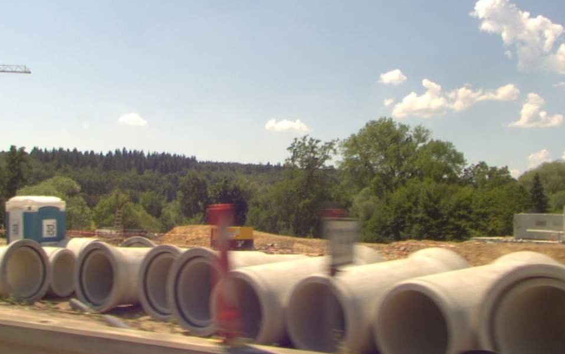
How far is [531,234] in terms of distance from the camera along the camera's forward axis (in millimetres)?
53914

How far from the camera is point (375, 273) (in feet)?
25.4

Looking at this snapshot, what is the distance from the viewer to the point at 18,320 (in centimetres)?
752

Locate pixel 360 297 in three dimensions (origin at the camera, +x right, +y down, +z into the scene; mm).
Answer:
(920, 1400, 7093)

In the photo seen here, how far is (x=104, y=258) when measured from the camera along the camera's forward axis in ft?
37.4

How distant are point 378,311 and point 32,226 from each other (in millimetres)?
9921

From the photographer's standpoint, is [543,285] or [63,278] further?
[63,278]

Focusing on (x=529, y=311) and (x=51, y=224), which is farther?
(x=51, y=224)

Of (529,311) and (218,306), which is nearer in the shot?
(529,311)

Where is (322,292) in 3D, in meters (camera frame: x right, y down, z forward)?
(0.54, 1.51, 7.94)

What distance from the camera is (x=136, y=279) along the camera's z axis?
1099 cm

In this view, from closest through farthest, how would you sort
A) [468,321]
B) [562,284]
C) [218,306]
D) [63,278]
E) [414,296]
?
[562,284]
[468,321]
[414,296]
[218,306]
[63,278]

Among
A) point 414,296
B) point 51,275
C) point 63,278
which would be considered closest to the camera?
point 414,296

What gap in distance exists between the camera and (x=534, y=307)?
677cm

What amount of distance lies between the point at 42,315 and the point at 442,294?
5.44 metres

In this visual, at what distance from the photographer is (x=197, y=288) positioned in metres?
9.53

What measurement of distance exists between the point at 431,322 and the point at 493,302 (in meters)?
1.52

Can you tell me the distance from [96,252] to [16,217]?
4187mm

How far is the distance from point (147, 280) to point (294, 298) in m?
3.79

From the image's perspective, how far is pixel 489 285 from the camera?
7.16 metres

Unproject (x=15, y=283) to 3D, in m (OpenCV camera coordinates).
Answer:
(-6.01, 2.29, 12.35)

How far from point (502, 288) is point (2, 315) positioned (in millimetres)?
6492

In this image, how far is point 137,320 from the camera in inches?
396
